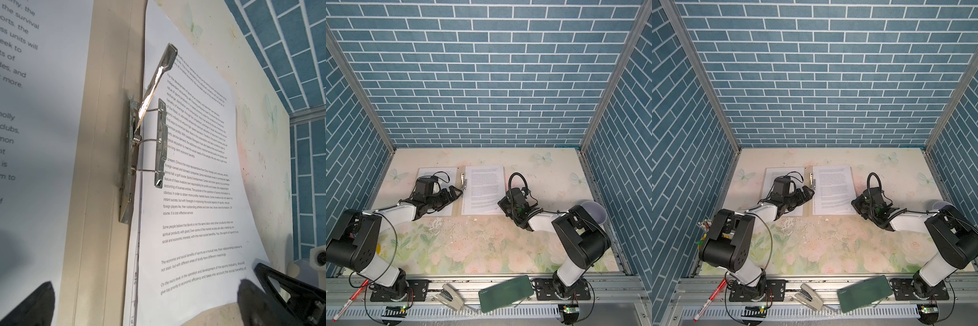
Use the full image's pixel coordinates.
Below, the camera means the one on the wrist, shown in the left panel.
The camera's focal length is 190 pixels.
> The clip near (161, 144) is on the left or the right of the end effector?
Right, no doubt.
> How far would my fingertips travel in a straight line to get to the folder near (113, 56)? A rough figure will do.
It's 6 inches.
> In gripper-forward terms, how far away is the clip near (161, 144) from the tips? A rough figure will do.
Still 3 inches.
